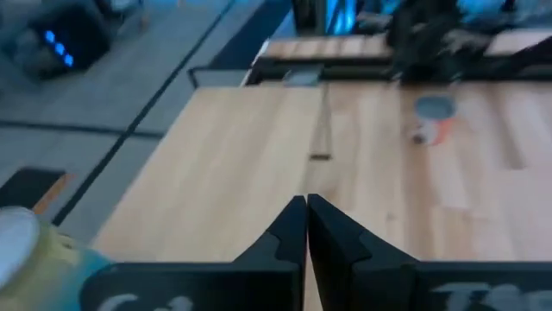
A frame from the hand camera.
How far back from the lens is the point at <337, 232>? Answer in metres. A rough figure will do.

The point at <337, 232> sits about 0.07 metres away.

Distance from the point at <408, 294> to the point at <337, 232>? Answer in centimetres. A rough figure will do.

Looks like 3 centimetres.

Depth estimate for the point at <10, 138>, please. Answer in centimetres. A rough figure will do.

The depth is 211 centimetres.

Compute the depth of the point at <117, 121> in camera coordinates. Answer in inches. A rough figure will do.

I'd say 81 inches.

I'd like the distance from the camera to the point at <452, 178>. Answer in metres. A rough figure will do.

Looks like 0.42 metres.

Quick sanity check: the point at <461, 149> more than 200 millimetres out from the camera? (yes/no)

Yes.

